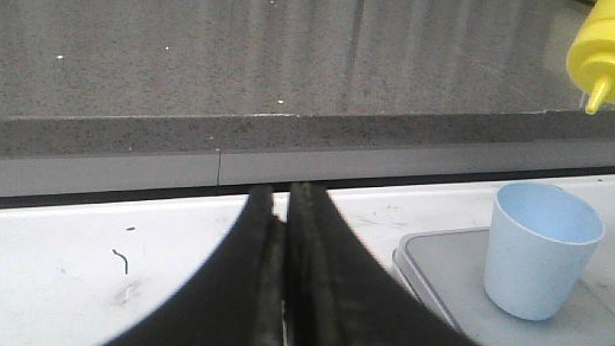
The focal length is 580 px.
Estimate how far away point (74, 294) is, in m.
0.467
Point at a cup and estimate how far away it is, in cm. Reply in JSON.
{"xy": [544, 237], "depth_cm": 39.8}
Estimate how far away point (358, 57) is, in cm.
78.3
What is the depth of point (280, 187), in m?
0.635
